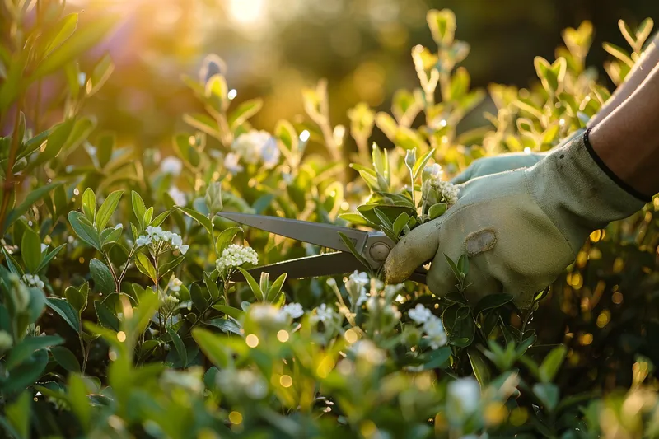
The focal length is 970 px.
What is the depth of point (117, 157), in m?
0.90
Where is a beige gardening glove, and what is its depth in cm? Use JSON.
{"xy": [516, 226], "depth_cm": 73.4}
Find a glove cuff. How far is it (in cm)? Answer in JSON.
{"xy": [580, 191], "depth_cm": 73.0}
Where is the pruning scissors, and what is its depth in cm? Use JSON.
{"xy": [320, 238], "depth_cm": 75.4}
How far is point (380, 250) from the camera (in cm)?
74.5
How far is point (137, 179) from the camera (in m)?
0.89
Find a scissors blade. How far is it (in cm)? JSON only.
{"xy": [301, 230], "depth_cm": 75.9}
